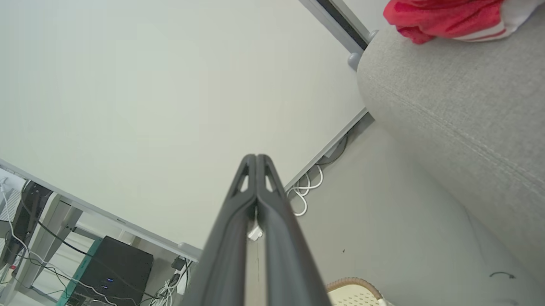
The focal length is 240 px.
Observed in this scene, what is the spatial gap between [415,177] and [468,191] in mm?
403

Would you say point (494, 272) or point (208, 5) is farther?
point (208, 5)

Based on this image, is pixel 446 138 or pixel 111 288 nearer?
pixel 446 138

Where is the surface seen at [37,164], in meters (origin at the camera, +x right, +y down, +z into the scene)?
(-0.786, 0.040, 0.713)

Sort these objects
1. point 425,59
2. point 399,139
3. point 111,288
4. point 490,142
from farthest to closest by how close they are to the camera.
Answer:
point 111,288 → point 399,139 → point 425,59 → point 490,142

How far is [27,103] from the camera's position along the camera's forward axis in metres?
0.619

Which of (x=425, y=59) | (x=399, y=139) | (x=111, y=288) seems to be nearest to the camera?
(x=425, y=59)

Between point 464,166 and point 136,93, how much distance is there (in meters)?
0.743

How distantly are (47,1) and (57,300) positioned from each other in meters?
1.841

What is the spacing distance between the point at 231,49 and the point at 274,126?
266 millimetres

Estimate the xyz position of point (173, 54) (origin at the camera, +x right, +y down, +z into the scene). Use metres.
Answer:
(-0.271, -0.268, 0.621)

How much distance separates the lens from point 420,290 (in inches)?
18.34

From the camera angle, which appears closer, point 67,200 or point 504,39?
point 504,39

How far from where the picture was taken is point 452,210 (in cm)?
50.1

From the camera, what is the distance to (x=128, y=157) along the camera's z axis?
2.459 feet

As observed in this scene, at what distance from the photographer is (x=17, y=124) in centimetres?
64.3

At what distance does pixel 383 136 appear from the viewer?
30.12 inches

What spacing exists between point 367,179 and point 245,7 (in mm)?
589

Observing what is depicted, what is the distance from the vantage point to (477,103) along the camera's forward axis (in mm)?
211

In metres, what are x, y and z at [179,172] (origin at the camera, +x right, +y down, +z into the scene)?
(-0.327, 0.070, 0.804)

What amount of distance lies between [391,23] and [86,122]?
0.812 meters

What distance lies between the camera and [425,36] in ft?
0.935

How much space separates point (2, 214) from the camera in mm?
869
